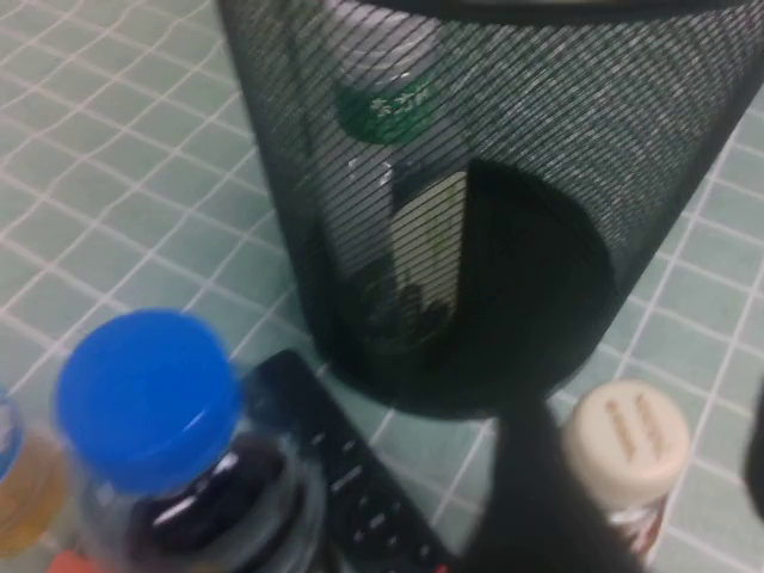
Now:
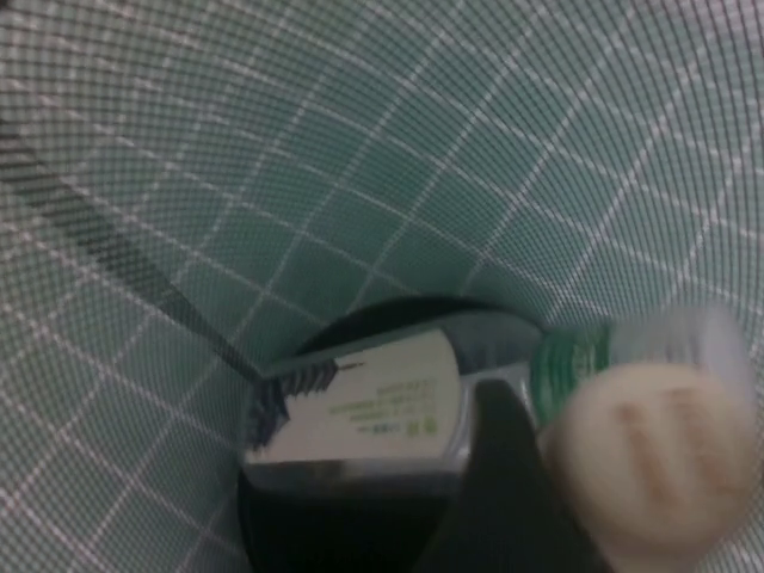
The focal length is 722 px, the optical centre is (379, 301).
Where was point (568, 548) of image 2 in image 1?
on the gripper
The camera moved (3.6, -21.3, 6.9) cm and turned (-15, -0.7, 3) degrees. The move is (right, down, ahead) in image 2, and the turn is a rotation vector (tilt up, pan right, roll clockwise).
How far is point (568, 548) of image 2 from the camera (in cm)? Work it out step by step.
In image 1: it moves with the camera, so can't triangulate
Estimated depth ≈ 7.1 cm
